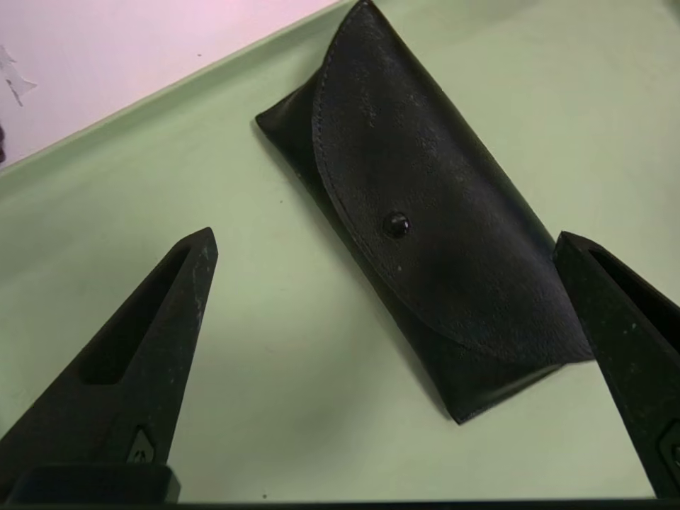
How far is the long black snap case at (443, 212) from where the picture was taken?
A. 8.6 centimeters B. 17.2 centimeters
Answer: B. 17.2 centimeters
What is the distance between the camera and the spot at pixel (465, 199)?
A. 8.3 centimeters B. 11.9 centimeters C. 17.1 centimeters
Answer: C. 17.1 centimeters
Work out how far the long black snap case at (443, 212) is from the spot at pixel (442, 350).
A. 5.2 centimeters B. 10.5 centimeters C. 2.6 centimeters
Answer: A. 5.2 centimeters
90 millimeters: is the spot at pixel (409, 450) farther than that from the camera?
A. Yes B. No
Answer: A. Yes
